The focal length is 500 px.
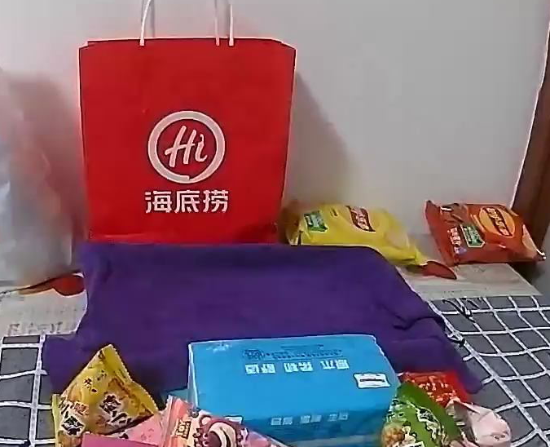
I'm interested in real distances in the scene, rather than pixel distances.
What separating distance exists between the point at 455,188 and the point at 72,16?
617mm

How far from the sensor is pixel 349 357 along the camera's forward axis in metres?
0.37

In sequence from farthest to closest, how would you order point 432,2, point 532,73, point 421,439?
point 532,73 → point 432,2 → point 421,439

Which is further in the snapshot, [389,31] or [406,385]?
[389,31]

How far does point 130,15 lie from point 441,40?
42.3 cm

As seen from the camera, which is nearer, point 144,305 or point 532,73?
point 144,305

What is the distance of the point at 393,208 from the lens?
2.542 feet

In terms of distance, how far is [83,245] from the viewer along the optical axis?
54.8 cm

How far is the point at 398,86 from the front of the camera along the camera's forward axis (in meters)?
0.69

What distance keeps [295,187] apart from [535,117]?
437 mm

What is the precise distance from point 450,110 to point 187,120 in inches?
16.22

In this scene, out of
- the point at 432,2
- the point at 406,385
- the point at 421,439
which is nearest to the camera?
the point at 421,439

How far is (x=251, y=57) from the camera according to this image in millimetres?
521

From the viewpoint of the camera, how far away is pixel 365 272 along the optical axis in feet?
1.95

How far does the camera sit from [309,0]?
23.97 inches

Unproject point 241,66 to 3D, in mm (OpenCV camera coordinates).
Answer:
(-33, -171, 523)

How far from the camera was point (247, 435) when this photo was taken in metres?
0.29

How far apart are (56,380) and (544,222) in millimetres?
791

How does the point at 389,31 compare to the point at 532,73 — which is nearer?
the point at 389,31

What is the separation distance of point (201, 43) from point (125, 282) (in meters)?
0.27

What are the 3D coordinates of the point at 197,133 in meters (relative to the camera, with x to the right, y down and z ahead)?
(-0.083, -0.101, 0.546)

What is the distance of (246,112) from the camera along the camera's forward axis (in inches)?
21.51

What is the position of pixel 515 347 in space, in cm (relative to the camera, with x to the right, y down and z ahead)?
(27.5, 12.6, 51.0)
